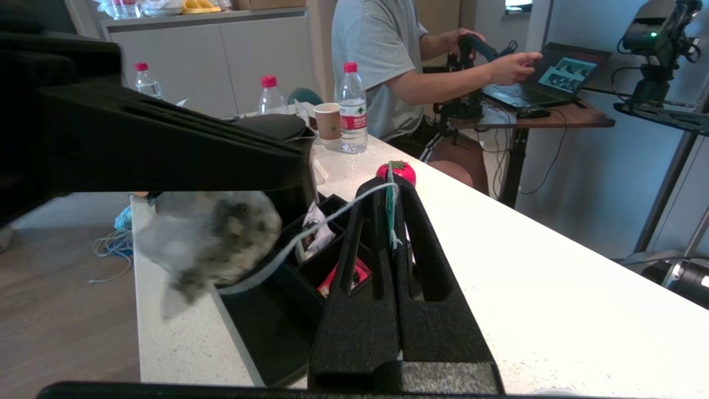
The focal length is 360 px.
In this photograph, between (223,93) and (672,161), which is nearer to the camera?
(672,161)

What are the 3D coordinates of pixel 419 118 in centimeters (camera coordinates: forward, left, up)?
(147.4, -25.8, 34.3)

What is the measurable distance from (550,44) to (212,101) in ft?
5.740

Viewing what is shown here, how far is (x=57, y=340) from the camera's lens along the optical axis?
1.548 m

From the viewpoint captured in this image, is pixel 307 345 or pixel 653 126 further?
pixel 653 126

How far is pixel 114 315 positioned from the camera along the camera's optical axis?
1639mm

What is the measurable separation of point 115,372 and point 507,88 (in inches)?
74.87

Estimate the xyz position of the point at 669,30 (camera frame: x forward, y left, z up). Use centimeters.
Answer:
(89.4, -78.9, 43.2)

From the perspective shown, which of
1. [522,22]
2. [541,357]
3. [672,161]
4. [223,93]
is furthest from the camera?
[522,22]

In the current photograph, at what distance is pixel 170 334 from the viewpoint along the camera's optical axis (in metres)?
0.445

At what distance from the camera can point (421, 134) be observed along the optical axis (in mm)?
1489

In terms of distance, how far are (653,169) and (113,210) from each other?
10.086 ft

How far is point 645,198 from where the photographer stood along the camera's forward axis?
1.391 m

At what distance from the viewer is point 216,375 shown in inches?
15.42

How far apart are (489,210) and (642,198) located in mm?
1169

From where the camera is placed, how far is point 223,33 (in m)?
1.958

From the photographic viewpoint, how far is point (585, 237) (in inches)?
65.33
